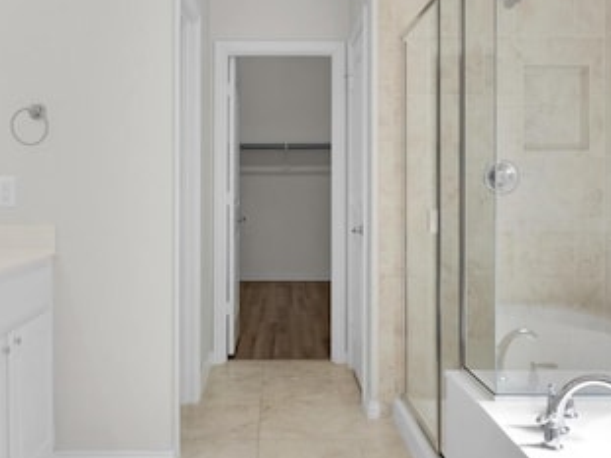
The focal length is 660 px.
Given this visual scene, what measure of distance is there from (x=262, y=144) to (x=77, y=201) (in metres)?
4.53

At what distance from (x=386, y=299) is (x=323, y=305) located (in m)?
2.95

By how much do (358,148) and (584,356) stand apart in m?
1.87

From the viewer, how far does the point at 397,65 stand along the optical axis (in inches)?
128

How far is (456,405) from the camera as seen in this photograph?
6.60 ft

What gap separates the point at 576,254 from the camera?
87.9 inches

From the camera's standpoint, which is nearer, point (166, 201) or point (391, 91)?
point (166, 201)

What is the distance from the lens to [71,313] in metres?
2.61

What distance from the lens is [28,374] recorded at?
7.57ft

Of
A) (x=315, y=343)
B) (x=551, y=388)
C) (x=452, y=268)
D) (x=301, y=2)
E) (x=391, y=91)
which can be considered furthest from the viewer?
(x=315, y=343)

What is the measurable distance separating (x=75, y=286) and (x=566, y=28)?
6.61 feet

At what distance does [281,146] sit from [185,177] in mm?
3804

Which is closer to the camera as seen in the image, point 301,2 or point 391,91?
point 391,91

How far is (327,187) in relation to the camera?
726cm

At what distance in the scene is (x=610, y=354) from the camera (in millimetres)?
2154

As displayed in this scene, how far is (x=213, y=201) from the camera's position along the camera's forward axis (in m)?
4.01

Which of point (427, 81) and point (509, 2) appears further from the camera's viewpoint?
point (427, 81)

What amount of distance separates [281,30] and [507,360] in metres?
2.77

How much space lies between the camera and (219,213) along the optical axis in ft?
13.6

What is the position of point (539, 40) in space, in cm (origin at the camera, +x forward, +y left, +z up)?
(212, -75, 61)

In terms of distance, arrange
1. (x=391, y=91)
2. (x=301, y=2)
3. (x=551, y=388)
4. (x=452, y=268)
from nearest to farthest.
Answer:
(x=551, y=388), (x=452, y=268), (x=391, y=91), (x=301, y=2)

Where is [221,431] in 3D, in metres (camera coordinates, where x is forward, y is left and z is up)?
(3.12, 0.40, -0.93)

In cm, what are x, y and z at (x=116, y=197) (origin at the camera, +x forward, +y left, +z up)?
(259, 75, 13)
